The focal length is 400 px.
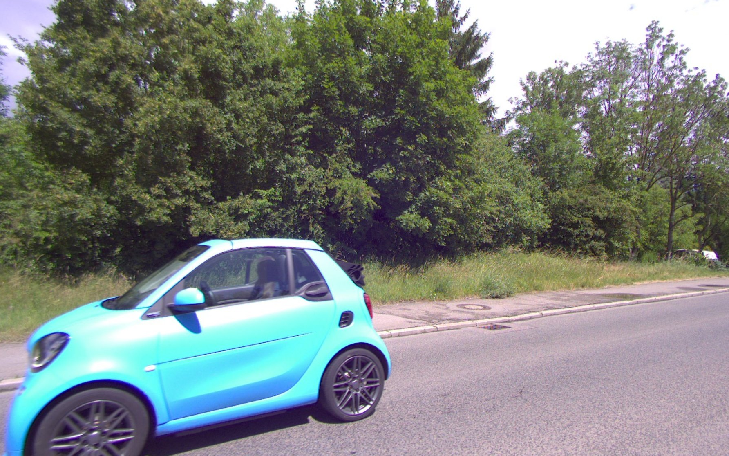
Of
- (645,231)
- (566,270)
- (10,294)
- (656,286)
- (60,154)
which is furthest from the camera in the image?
(645,231)

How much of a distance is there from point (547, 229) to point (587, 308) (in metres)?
12.5

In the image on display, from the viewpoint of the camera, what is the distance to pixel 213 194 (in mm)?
11793

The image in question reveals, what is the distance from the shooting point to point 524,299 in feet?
34.0

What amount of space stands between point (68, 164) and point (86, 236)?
8.75ft

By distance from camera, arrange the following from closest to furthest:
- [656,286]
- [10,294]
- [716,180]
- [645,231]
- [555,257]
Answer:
[10,294], [656,286], [555,257], [716,180], [645,231]

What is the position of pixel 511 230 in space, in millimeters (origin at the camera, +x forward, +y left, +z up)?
(20198, -7364, -129)

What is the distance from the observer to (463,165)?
1577 centimetres

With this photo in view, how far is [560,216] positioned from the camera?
20.4 metres

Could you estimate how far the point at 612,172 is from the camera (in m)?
21.7

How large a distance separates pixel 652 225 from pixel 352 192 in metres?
44.0

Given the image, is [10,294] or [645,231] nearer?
[10,294]

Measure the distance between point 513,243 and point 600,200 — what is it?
6.04 meters

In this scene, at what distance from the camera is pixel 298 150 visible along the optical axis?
12.2m

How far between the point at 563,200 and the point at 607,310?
1223 cm

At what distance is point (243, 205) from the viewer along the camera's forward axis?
36.8 ft

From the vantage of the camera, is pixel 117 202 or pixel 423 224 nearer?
pixel 117 202

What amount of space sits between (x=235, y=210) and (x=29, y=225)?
468cm

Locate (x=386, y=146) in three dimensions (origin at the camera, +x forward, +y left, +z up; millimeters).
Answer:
(13394, -735, 2593)

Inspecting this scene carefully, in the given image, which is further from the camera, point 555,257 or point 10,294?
point 555,257

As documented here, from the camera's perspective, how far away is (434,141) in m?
13.0

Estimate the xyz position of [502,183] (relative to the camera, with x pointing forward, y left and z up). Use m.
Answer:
(16.85, -5.78, 1.80)

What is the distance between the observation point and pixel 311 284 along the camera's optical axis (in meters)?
3.19
